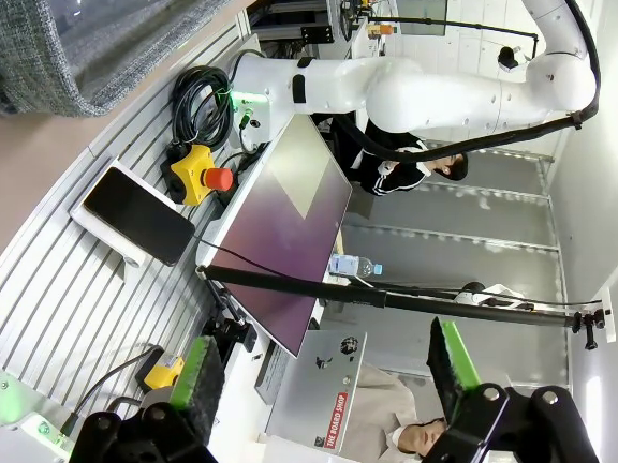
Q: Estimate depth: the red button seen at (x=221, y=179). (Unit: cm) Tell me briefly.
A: 60.4 centimeters, roughly.
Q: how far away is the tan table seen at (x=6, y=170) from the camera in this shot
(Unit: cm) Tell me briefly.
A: About 20.9 centimeters.
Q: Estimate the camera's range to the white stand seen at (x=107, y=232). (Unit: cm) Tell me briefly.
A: Close to 44.2 centimeters.
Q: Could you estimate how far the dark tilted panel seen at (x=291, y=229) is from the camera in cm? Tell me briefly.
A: Close to 90.0 centimeters.
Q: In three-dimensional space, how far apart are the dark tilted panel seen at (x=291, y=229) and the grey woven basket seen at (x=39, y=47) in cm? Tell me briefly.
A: Approximately 76.9 centimeters.
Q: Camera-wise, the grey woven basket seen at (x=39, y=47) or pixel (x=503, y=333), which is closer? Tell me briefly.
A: The grey woven basket seen at (x=39, y=47), I think.
